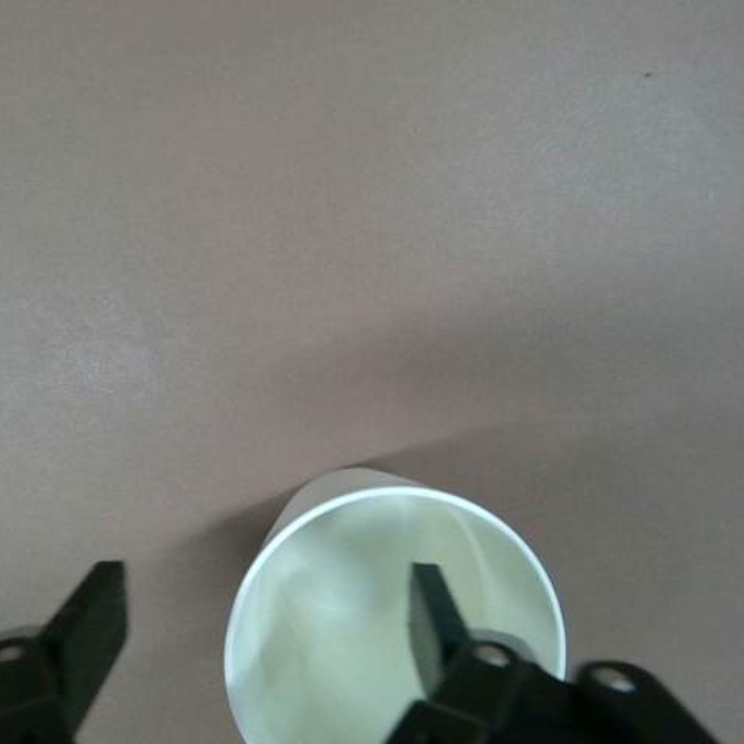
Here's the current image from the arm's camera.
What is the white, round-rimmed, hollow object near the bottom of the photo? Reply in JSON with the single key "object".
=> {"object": "cup"}
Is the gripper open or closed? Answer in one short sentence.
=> The gripper is open.
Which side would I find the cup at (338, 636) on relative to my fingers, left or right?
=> right
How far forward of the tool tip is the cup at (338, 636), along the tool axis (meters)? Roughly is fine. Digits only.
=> 0.04
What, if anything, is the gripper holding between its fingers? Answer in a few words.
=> Nothing
